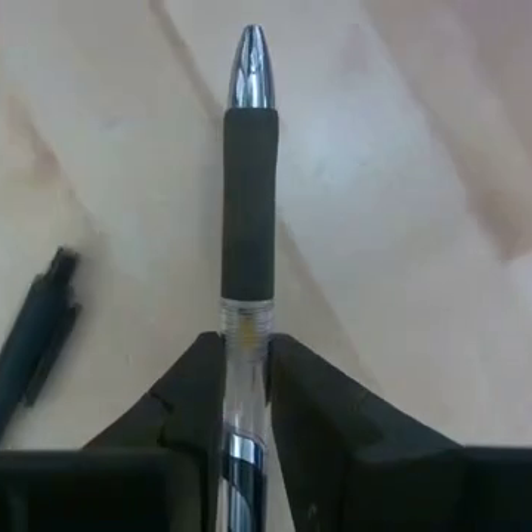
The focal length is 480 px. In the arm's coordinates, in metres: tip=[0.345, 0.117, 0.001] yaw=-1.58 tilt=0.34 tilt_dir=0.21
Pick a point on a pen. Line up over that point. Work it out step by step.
Pen: at (247, 176)
Going straight down, the gripper lands at: (240, 339)
Error right in the picture ≈ 0.001 m
Error up in the picture ≈ 0.039 m
Picture right, in the arm's axes = (cos(yaw), sin(yaw)) = (cos(-1.58), sin(-1.58)) = (-0.009, -1.000)
Picture up, in the arm's axes = (-sin(yaw), cos(yaw)) = (1.000, -0.009)
Move = error right × picture right + error up × picture up = 0.001 × (-0.009, -1.000) + 0.039 × (1.000, -0.009) = (0.039, -0.001) m
Goal = tip + move = (0.345, 0.117) + (0.039, -0.001) = (0.384, 0.116) m
Length of the move = √(0.039² + (-0.001)²) = 0.039 m
Lined up to begin with (within 0.02 m)? 0.039 ≥ 0.02, so no
